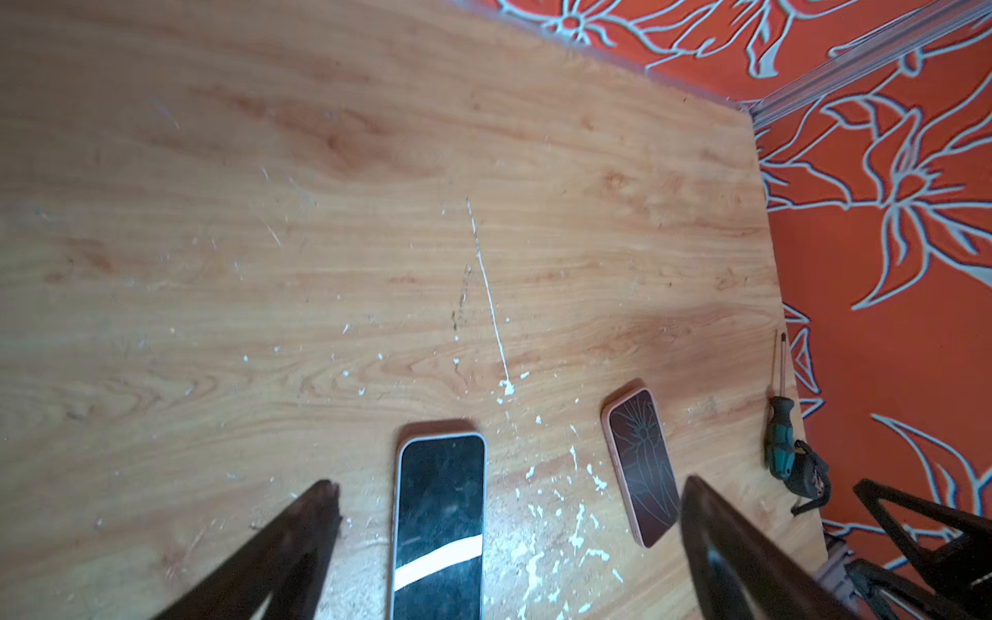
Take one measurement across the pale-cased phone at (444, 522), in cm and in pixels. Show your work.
Physical size ≈ 7.4 cm
Endpoints: (394, 521), (484, 524)
Apparent size = √((484 − 394)² + (524 − 521)²) = 90 px
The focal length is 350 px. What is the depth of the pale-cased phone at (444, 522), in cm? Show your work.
Distance = focal length × physical size / apparent size = 350 × 7.4 / 90 = 28.8 cm
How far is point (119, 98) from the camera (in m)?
0.222
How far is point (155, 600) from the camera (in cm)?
20.3
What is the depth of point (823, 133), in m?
0.594
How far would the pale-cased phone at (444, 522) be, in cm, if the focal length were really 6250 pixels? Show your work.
Distance = focal length × physical size / apparent size = 6250 × 7.4 / 90 = 513.9 cm
